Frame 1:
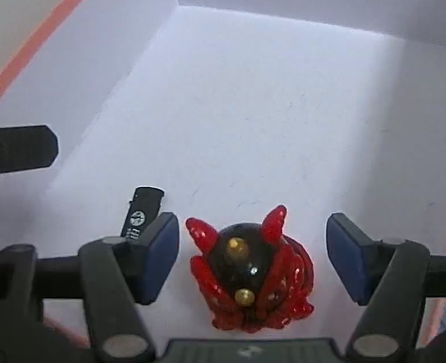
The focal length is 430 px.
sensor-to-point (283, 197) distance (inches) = 12.4
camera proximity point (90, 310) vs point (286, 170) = point (90, 310)
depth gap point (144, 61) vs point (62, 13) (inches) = 4.0
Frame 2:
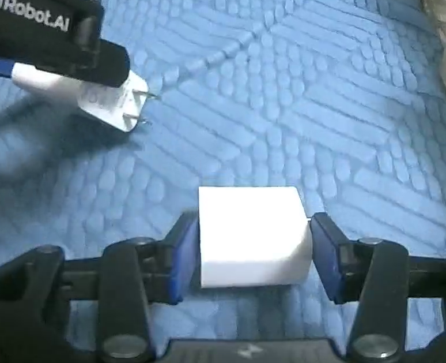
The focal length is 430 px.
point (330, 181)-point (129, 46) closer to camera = point (330, 181)
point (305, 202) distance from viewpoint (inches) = 8.2
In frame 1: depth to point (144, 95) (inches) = 15.6
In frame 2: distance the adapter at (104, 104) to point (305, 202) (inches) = 4.2
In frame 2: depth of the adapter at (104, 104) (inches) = 7.4
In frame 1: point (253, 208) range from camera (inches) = 12.4
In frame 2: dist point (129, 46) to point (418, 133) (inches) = 7.5
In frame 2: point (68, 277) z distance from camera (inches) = 3.5
